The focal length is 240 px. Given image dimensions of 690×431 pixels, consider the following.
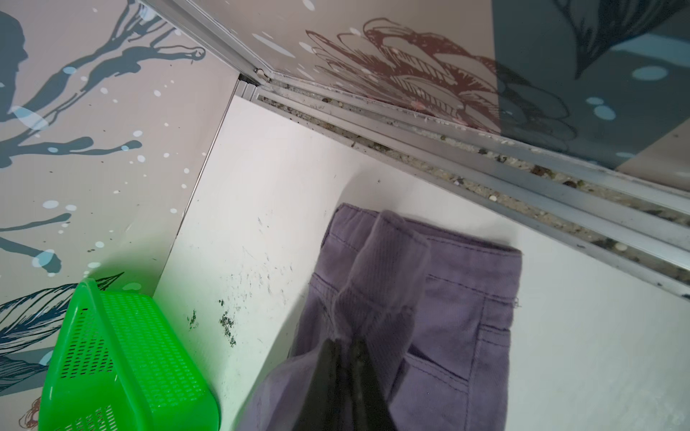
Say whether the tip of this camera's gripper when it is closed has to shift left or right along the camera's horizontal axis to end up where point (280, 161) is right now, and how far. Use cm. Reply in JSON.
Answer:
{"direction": "left", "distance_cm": 8.6}

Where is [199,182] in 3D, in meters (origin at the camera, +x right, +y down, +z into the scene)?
(-0.261, -0.052, 0.442)

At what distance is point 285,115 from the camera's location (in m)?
0.374

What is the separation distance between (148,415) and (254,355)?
0.356 feet

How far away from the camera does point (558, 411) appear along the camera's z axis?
0.520 feet

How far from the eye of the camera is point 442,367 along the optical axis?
0.605 ft

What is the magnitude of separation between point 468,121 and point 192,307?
0.462 m

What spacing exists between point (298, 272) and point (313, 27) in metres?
0.234

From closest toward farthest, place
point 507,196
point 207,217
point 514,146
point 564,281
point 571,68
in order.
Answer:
point 571,68
point 564,281
point 507,196
point 514,146
point 207,217

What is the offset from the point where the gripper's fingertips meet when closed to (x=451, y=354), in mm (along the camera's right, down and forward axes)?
(82, 50, 89)

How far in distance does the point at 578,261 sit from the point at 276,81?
0.483 meters

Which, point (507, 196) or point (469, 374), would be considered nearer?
point (469, 374)

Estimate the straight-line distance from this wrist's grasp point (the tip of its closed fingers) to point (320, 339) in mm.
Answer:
149

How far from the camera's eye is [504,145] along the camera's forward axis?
0.785 ft

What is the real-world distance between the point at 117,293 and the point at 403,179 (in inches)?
20.32

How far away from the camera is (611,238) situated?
0.173 metres

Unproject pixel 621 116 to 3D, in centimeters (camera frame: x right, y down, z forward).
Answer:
(16.1, -5.2, 13.9)

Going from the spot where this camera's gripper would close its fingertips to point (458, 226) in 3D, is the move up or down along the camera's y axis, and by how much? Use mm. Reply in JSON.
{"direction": "up", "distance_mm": 40}

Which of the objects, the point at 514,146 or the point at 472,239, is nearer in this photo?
the point at 472,239

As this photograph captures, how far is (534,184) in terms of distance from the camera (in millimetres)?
220

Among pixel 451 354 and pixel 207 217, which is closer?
pixel 451 354

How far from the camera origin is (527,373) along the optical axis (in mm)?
169

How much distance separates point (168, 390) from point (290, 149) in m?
0.322

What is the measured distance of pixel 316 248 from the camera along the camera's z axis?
28.2cm

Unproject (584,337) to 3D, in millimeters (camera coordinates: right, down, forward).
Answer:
(158, 75, 157)

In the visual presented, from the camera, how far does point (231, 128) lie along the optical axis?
1.357 ft

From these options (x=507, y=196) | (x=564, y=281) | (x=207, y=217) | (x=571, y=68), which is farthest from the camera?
(x=207, y=217)
